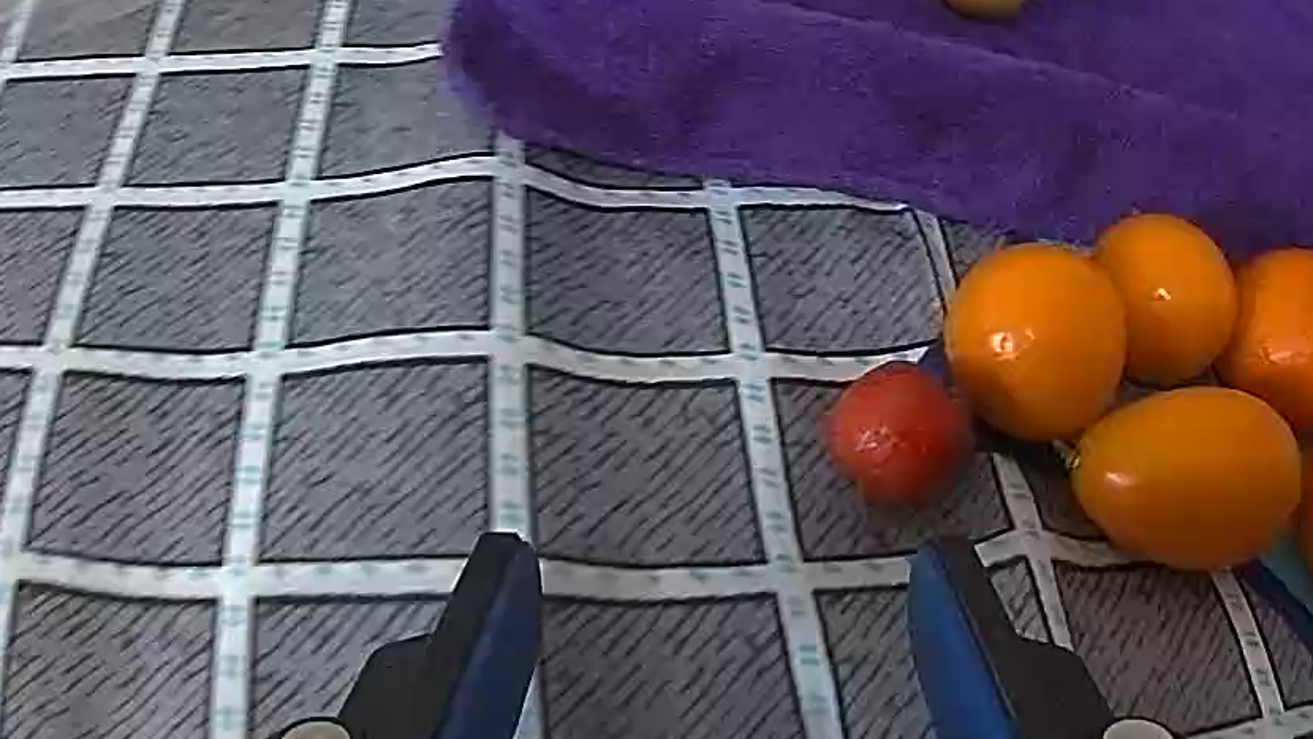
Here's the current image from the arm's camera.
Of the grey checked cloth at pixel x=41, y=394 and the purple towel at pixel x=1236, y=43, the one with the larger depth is the purple towel.
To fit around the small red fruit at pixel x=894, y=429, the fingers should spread 2.1 cm.
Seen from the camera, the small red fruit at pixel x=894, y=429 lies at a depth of 14.4 cm.
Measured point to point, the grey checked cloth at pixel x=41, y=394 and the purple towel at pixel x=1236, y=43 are 31.2 cm apart.
